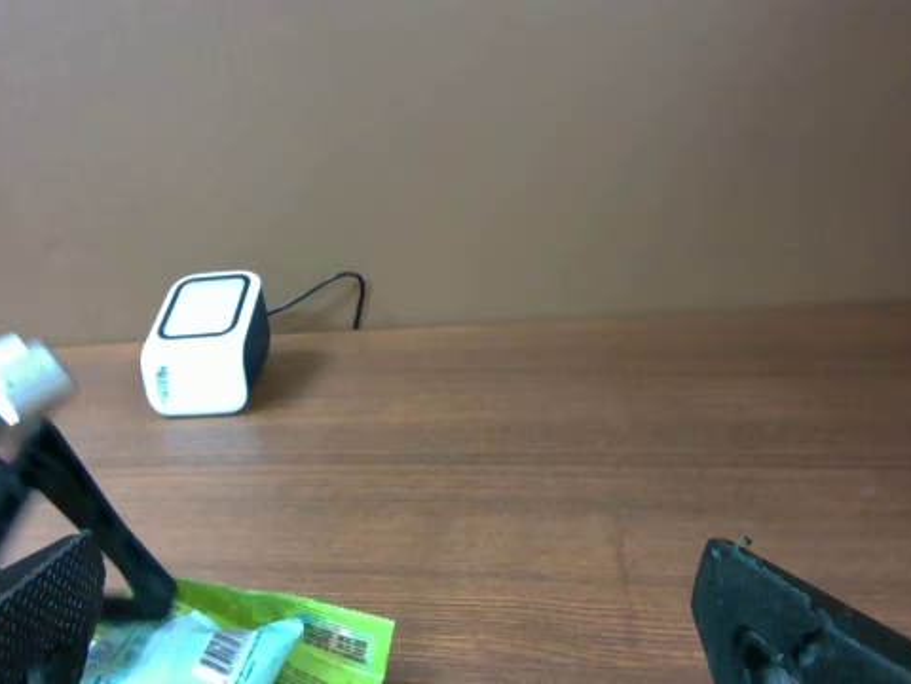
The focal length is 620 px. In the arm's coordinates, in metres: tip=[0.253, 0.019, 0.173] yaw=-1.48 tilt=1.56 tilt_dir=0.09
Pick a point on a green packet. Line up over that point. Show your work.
Green packet: at (342, 646)
Where the gripper would land: below the picture
Gap right in the picture ≈ -0.042 m
Gap up in the picture ≈ 0.114 m
Picture right, in the arm's axes = (cos(yaw), sin(yaw)) = (cos(-1.48), sin(-1.48)) = (0.091, -0.996)
Picture up, in the arm's axes = (-sin(yaw), cos(yaw)) = (0.996, 0.091)
Move = gap right × picture right + gap up × picture up = -0.042 × (0.091, -0.996) + 0.114 × (0.996, 0.091) = (0.110, 0.052) m
Target = tip + move = (0.253, 0.019) + (0.110, 0.052) = (0.363, 0.071) m
Distance to move = √(0.110² + 0.052²) = 0.122 m
Lined up to begin with (within 0.02 m)? 0.122 ≥ 0.02, so no
